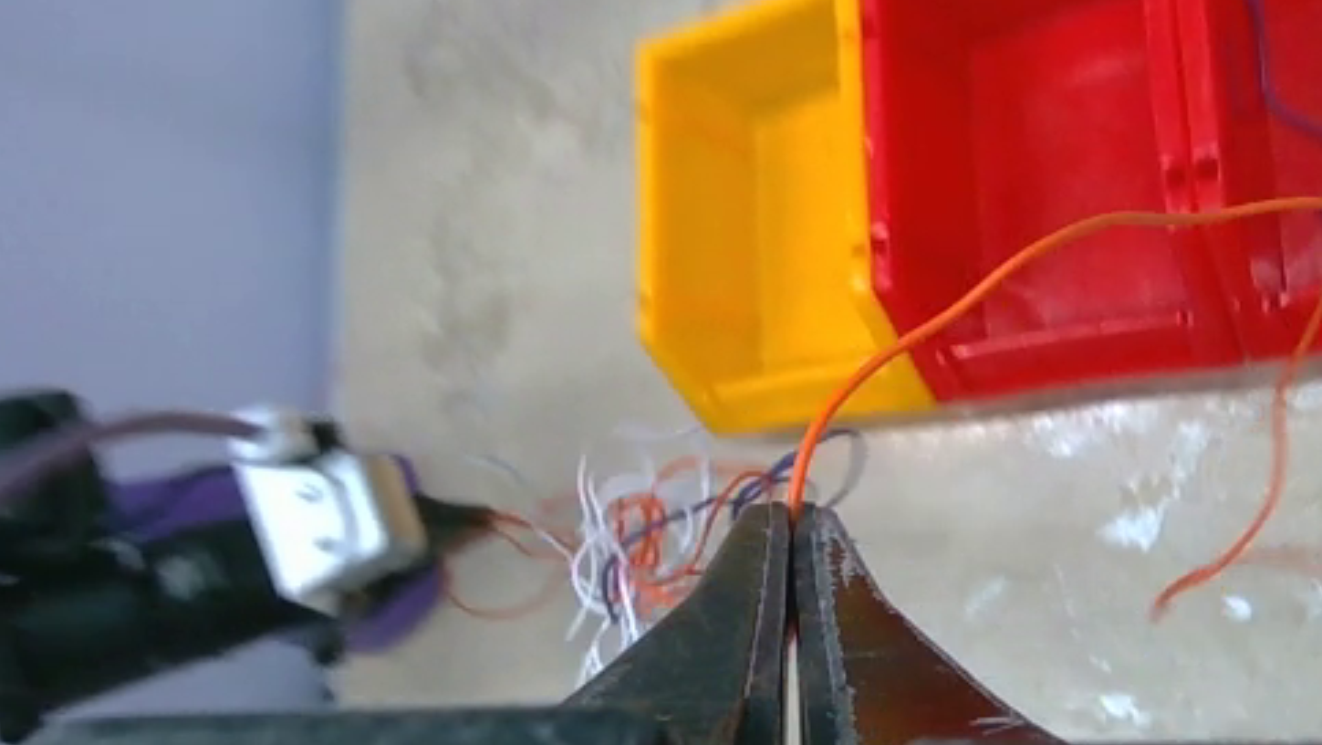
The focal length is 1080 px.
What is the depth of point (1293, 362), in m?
0.391
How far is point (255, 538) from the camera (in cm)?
43.6
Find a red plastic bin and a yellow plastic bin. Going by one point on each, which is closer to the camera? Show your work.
Red plastic bin: pixel (1016, 20), depth: about 45.7 cm
Yellow plastic bin: pixel (762, 313), depth: about 53.4 cm
Comparison: 45.7 < 53.4
Answer: red plastic bin
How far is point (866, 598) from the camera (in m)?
0.107
